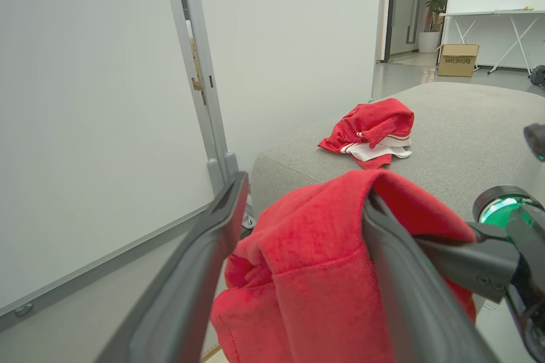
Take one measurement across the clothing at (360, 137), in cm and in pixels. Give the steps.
Real size ≈ 19.3 cm
Endpoints: (318, 145), (411, 128)
Size in pixels = √((411 - 318)² + (145 - 128)²) = 95 px
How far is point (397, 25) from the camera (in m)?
4.273
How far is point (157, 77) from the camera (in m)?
0.677
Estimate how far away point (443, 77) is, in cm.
300.2
